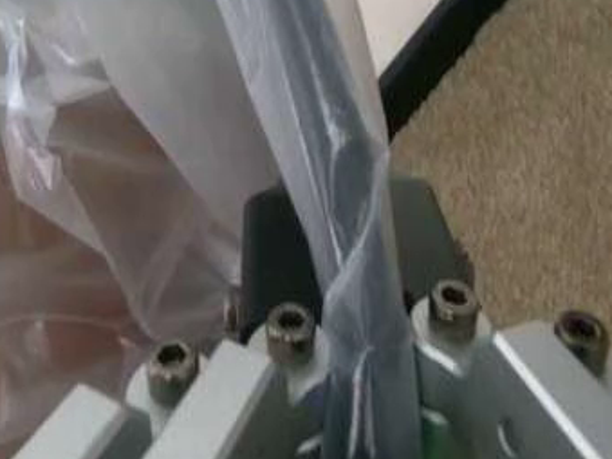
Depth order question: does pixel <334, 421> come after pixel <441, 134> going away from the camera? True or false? False
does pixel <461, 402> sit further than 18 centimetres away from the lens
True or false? False
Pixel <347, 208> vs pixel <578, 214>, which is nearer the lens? pixel <347, 208>
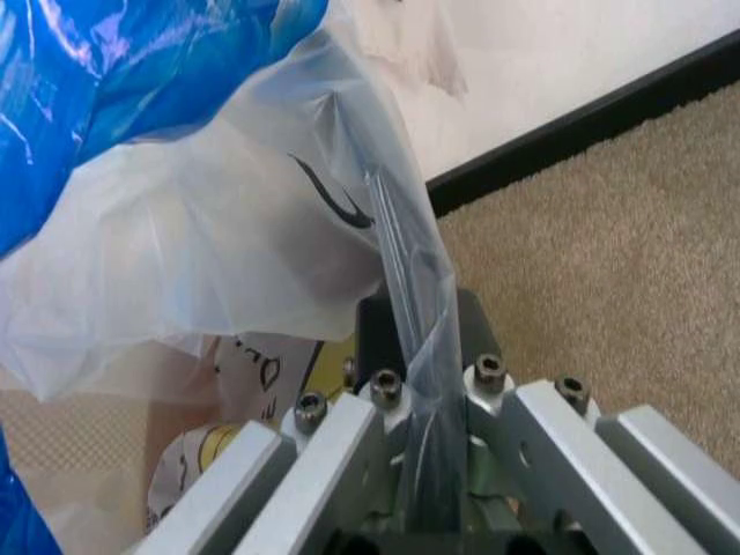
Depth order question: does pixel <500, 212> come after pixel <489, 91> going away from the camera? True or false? True
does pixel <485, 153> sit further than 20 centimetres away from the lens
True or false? True
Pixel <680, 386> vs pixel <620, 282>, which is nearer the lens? pixel <680, 386>
